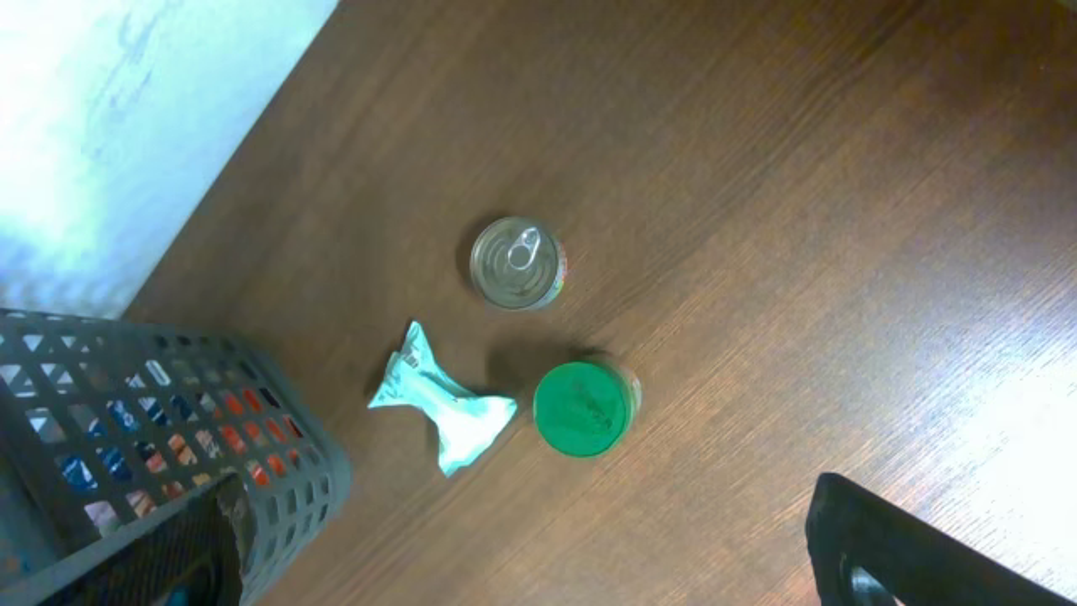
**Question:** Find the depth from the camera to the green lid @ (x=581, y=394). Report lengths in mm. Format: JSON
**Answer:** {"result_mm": 372}

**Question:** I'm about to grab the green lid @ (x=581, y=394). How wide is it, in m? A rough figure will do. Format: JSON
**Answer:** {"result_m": 0.07}

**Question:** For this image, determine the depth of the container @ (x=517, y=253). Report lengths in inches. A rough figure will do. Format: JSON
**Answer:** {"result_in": 17}

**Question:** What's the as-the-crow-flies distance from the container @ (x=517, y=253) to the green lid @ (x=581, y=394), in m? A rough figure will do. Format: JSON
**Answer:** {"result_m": 0.13}

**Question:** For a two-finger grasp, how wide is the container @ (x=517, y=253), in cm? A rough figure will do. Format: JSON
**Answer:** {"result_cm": 8}

